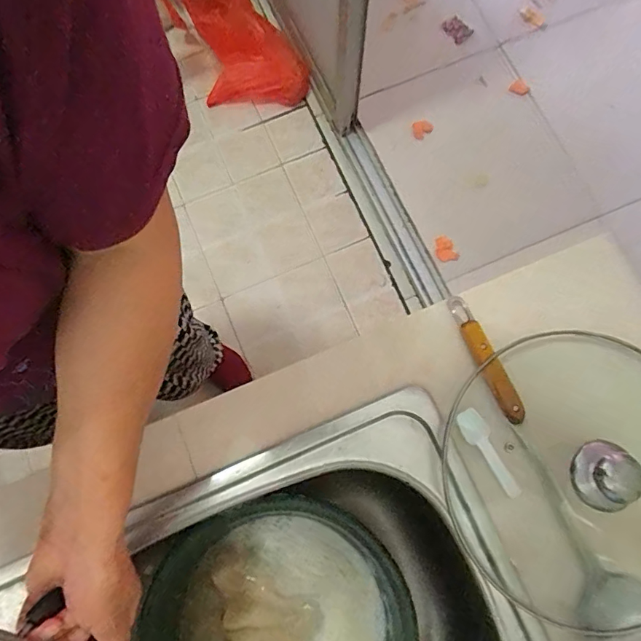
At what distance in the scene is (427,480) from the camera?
1.445 feet

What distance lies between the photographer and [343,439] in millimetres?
451

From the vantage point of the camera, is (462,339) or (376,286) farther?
(376,286)

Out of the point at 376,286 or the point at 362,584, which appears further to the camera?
the point at 376,286

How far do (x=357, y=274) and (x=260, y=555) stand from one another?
87.8 cm

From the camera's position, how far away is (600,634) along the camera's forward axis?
40.2 cm

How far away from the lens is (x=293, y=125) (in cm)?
135.7

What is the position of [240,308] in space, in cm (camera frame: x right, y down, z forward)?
(-21.5, -3.2, 124.8)

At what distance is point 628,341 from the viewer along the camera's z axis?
0.46 m

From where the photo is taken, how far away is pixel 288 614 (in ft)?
1.68

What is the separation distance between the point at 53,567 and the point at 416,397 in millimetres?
325

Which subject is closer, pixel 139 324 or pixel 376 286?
pixel 139 324

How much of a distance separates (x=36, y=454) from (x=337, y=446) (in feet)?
3.62

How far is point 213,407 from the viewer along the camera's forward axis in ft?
1.52

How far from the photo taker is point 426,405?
0.45 meters

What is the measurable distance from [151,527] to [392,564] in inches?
9.78

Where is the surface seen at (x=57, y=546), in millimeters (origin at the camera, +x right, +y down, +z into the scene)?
(-182, 157, 318)

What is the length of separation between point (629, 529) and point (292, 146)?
1.20 metres

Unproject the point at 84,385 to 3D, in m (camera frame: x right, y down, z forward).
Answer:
(-0.162, 0.045, 0.317)

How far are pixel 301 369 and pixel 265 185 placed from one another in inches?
39.19

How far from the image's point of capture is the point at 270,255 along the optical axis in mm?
1353

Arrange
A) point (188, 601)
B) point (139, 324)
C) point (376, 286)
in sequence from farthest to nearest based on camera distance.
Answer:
point (376, 286)
point (188, 601)
point (139, 324)

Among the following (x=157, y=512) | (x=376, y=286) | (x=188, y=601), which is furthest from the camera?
(x=376, y=286)
